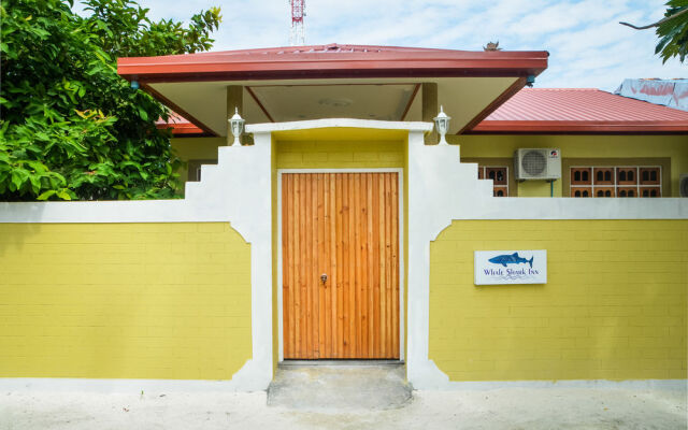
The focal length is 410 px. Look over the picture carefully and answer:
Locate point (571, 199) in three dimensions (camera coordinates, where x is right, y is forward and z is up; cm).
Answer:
(242, 435, 17)

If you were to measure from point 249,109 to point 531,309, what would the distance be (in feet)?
16.8

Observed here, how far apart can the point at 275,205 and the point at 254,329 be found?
137 centimetres

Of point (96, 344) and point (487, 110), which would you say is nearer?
point (96, 344)

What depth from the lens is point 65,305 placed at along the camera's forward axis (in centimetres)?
445

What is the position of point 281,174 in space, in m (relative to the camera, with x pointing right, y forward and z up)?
(-0.73, 4.72, 0.46)

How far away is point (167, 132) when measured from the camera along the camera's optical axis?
250 inches

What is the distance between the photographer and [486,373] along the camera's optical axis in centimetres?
442

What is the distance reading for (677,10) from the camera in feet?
16.3

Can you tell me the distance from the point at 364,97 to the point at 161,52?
354 centimetres

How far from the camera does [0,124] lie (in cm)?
473

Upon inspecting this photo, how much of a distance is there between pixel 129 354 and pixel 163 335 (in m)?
0.42

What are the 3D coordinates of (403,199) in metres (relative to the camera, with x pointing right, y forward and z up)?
(0.68, 4.66, 0.18)

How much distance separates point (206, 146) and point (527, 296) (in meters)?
6.59

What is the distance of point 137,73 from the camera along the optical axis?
4.86 m

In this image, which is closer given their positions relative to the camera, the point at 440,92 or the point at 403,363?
the point at 403,363

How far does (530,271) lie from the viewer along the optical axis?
4.39m

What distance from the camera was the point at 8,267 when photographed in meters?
4.45

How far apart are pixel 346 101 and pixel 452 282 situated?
11.6 feet

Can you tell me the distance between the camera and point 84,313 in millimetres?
4445

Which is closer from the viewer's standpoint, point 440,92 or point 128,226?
point 128,226
